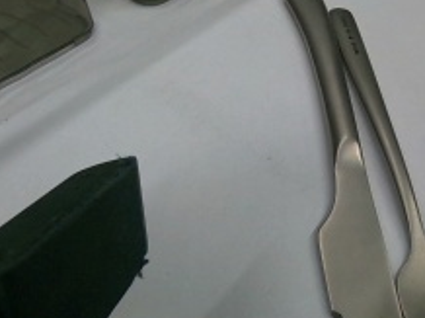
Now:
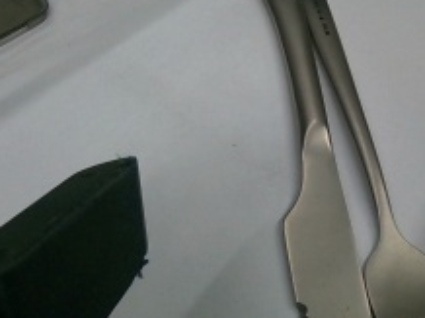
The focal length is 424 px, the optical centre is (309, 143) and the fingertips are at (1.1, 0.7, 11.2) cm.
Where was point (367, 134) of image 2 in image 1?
[397, 150]
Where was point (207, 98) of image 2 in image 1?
[242, 113]
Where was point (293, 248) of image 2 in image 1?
[327, 259]
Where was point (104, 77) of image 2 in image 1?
[145, 91]
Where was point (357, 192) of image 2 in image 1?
[388, 204]
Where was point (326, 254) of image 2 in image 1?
[359, 265]
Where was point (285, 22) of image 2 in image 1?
[316, 41]
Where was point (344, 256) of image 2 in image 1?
[376, 267]
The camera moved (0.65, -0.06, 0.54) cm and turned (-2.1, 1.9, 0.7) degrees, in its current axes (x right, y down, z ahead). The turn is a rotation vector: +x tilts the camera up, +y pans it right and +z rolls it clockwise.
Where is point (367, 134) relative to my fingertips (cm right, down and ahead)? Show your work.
Match in image 1: (397, 150)
Lens distortion: small, but the point shifts too little to triangulate reliably
Depth ~ 15.4 cm
Right of the camera = (x - centre x) * depth / focal length = (367 - 309) * 15.4 / 424 = 2.1 cm
Down from the camera = (y - centre y) * depth / focal length = (134 - 143) * 15.4 / 424 = -0.3 cm
Offset = (right, down, depth) - fingertips = (2.1, -0.3, 15.4) - (1.1, 0.7, 11.2) = (1.0, -1.0, 4.2) cm
Between the fingers? no
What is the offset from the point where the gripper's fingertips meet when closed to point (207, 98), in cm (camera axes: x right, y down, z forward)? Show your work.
Match in image 1: (242, 113)
Lens distortion: small
Corrected for the turn = (242, 113) rotated by (2.1, -1.9, -0.7) degrees = (227, 98)
Disparity in x = 227 - 207 = 20 px
Pixels from centre = 227 - 309 = -82 px
Depth = (focal length * move right - pixels from centre * move ahead) / disparity = (424 * 0.65 - (-82) * 0.54) / 20 = (275.6 - (-44.28)) / 20 = 319.88 / 20 = 16.0 cm
Right of the camera = (x - centre x) * depth / focal length = (207 - 309) * 16.0 / 424 = -3.8 cm
Down from the camera = (y - centre y) * depth / focal length = (98 - 143) * 16.0 / 424 = -1.7 cm
Offset = (right, down, depth) - fingertips = (-3.8, -1.7, 16.0) - (1.1, 0.7, 11.2) = (-4.9, -2.4, 4.8) cm
Between the fingers? no
